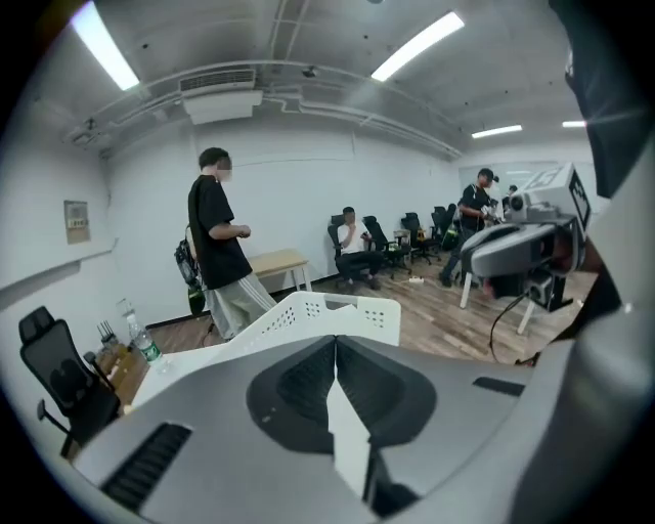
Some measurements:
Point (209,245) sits 73cm from the camera.
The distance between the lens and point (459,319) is 133cm.
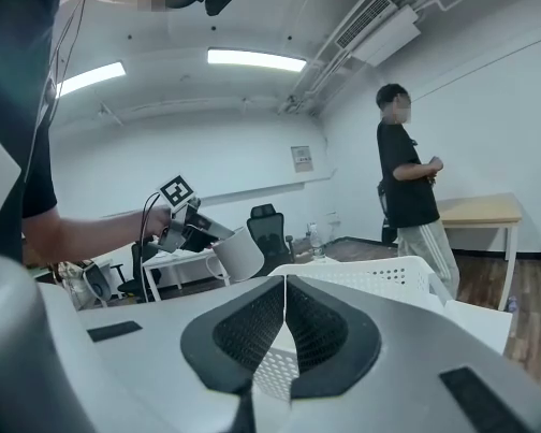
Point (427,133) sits 136cm from the camera.
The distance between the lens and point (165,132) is 239cm.
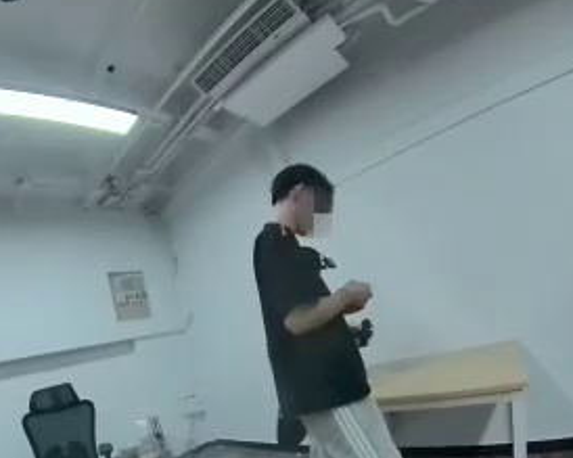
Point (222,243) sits 327cm from the camera.
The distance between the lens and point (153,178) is 335cm.
